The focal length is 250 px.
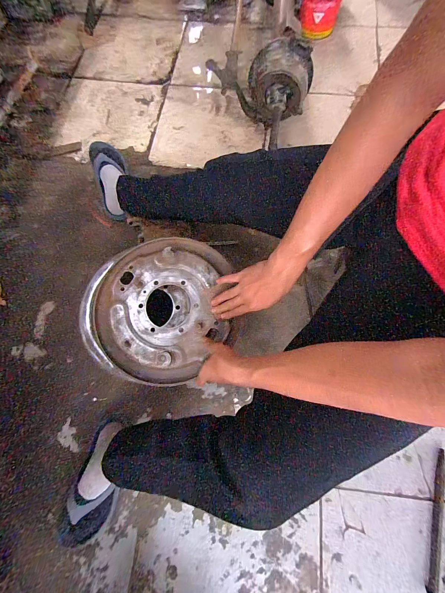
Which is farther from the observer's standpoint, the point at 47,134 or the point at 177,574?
the point at 47,134

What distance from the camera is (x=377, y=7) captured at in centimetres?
110.1

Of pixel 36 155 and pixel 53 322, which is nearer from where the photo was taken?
pixel 53 322

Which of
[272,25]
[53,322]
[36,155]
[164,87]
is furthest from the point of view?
[272,25]

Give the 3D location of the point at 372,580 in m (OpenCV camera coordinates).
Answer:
(0.319, 0.604, 0.540)

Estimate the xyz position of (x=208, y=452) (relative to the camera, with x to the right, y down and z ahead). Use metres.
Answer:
(-0.022, 0.240, 0.391)

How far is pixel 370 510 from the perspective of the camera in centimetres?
58.0

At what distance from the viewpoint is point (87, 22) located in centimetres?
115.0

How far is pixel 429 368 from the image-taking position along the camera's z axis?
216mm

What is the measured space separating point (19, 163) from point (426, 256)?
1142 mm

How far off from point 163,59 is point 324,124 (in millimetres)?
722

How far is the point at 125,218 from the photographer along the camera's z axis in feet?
2.58

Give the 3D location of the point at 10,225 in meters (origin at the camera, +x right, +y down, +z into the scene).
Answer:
(-0.665, -0.224, 0.796)

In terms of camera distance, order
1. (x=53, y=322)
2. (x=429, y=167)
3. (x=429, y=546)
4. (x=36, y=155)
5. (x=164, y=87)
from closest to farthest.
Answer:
(x=429, y=167), (x=429, y=546), (x=53, y=322), (x=36, y=155), (x=164, y=87)

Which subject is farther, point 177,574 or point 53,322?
point 53,322

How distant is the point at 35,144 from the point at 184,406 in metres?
1.02

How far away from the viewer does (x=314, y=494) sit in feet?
0.95

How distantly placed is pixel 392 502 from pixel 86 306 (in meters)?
0.81

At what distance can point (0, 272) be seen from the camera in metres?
0.76

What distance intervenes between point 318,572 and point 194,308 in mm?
626

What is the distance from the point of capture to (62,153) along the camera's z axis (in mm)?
909

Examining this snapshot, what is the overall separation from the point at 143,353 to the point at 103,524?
1.342ft

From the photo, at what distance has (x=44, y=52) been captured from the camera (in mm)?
1038
